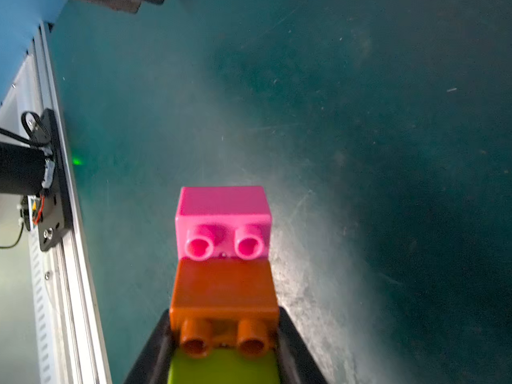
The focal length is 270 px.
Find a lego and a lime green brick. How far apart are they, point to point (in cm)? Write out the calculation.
Lego: at (222, 217), depth ≈ 8.9 cm
Lime green brick: at (222, 372), depth ≈ 7.4 cm
Gap across the image ≈ 3.8 cm
Depth gap = 8.9 − 7.4 = 1.5 cm
Total distance = √(gap across the image² + depth gap²) = √(3.8² + 1.5²) = 4.1 cm
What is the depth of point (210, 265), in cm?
8.9
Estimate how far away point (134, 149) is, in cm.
27.7
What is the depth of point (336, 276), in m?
0.15
